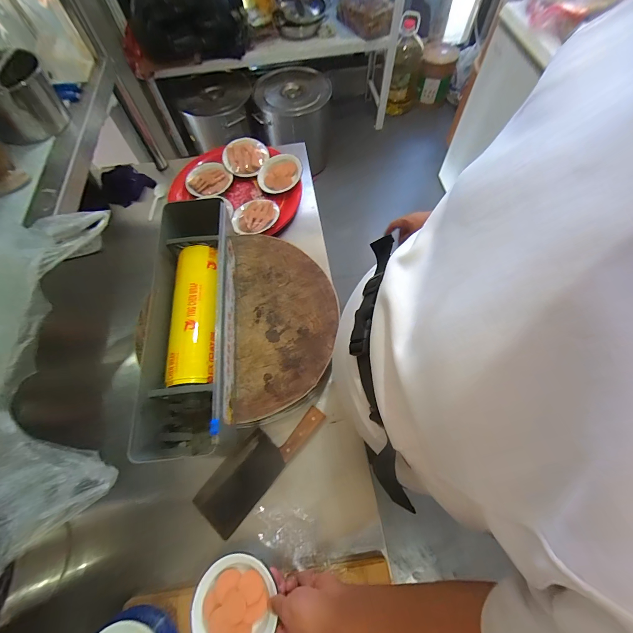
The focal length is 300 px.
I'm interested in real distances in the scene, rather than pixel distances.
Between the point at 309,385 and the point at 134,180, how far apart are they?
2.619 feet

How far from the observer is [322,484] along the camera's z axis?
1.919 feet

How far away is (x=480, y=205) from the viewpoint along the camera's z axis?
24.3 cm

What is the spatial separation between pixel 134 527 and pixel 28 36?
1431mm

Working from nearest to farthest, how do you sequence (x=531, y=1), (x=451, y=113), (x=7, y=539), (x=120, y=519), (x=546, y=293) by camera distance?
(x=546, y=293) → (x=7, y=539) → (x=120, y=519) → (x=531, y=1) → (x=451, y=113)

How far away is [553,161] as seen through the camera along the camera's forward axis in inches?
7.68

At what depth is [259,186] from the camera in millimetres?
889

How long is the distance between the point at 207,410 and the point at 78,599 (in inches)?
16.75

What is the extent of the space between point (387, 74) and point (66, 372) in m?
2.671

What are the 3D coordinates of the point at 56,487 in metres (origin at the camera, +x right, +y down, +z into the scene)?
(-0.297, 0.195, 0.341)

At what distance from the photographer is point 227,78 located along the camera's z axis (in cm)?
186.1

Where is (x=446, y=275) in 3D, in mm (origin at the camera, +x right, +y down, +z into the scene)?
(108, -34, 250)

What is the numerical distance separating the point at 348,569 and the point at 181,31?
2.101 metres

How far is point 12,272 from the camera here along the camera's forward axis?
38.1 cm

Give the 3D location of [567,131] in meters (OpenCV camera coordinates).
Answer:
(0.164, -0.120, 0.197)

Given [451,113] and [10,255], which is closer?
[10,255]

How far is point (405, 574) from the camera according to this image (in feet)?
3.752

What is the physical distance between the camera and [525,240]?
189 millimetres

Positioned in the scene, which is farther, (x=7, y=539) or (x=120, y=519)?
(x=120, y=519)

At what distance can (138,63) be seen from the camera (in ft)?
4.627

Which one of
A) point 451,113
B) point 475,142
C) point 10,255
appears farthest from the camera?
point 451,113

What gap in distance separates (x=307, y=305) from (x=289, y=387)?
0.174 meters
